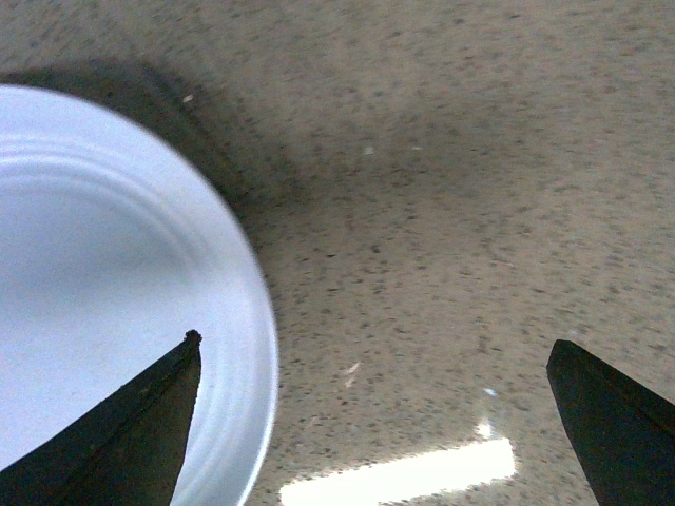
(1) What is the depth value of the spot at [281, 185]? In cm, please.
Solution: 19.1
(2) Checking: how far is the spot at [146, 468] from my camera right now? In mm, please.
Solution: 76
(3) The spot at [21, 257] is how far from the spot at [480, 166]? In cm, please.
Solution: 20.3
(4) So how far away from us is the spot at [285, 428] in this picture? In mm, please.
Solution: 188
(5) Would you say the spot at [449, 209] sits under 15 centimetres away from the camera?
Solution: Nope.
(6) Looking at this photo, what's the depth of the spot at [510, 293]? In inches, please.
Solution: 7.6
